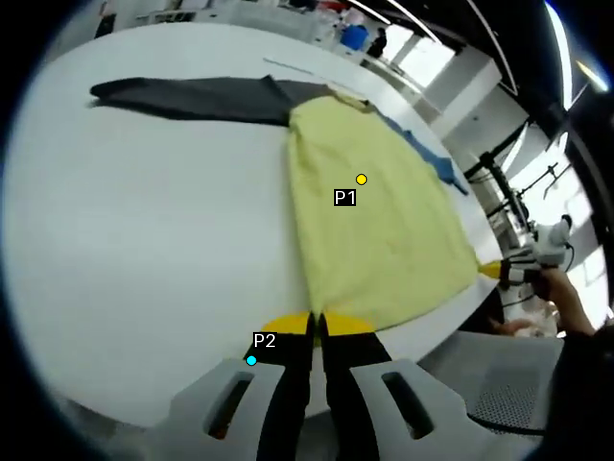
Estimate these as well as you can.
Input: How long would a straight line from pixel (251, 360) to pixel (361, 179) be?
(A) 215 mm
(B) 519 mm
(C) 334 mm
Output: A
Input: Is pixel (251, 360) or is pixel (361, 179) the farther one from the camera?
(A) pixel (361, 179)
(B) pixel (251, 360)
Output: A
